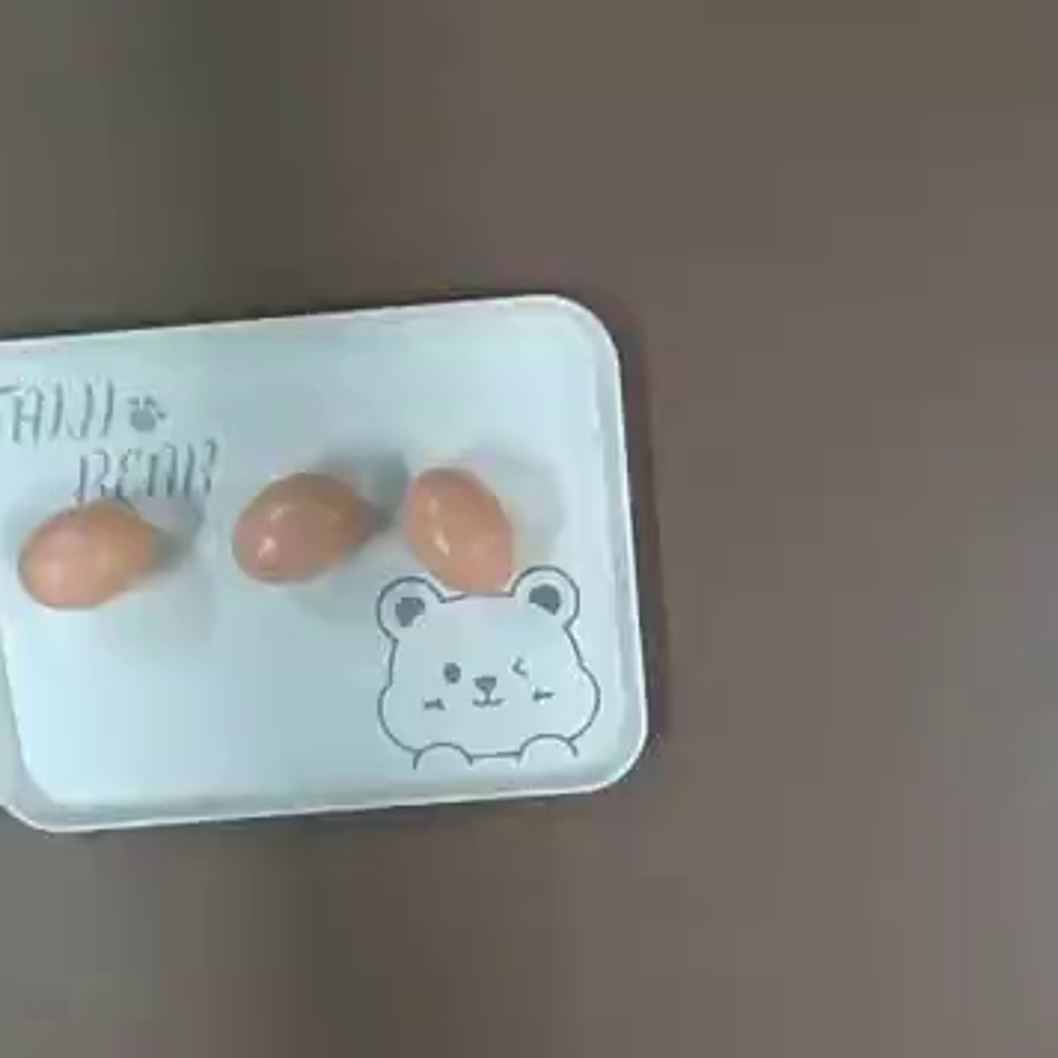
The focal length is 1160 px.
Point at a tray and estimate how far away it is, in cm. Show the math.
Pixel: (283, 732)
Edges: (262, 319), (302, 811)
Size in pixels = √((302 − 262)² + (811 − 319)²) = 494 px
True size ≈ 22.2 cm
Distance = focal length × true size ÷ size in pixels = 1160 × 22.2 ÷ 494 = 52.1 cm
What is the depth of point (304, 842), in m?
0.545
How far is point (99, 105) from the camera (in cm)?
48.2
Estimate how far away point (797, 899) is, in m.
0.553
